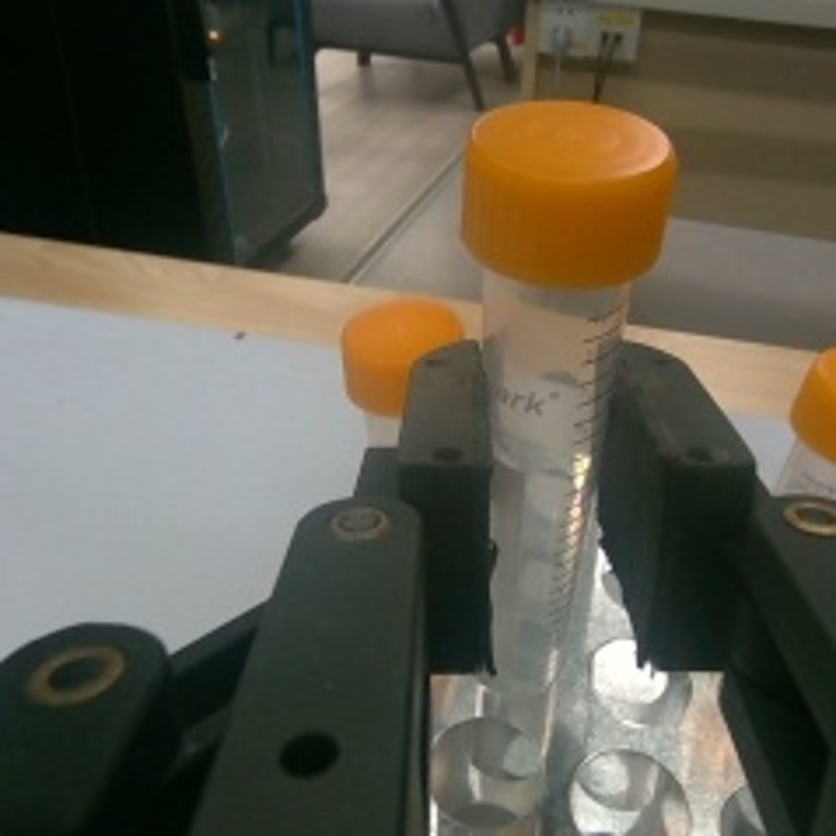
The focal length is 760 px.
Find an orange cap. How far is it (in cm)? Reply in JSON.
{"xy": [568, 162], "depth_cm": 6.6}
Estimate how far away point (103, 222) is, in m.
1.35
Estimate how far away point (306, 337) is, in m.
0.41
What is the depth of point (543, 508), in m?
0.09
